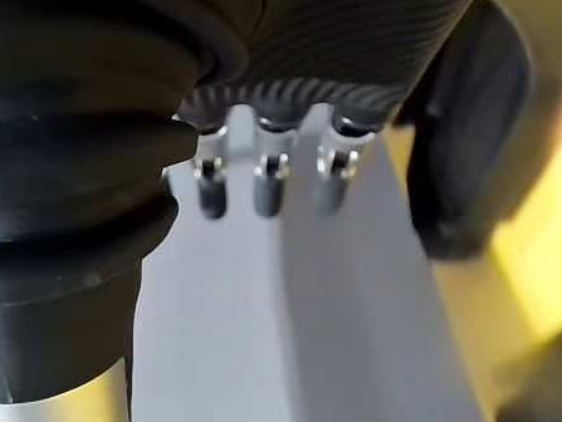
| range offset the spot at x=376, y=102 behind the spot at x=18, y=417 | 5.4 cm |
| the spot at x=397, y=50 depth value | 9.4 cm |
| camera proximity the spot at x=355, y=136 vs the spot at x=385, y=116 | the spot at x=385, y=116 |
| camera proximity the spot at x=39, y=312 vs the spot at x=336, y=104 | the spot at x=39, y=312 |
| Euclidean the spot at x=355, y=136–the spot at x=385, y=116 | 2.4 cm |
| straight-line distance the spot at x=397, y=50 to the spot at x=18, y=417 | 10.8 cm |
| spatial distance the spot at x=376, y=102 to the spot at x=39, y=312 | 9.8 cm |
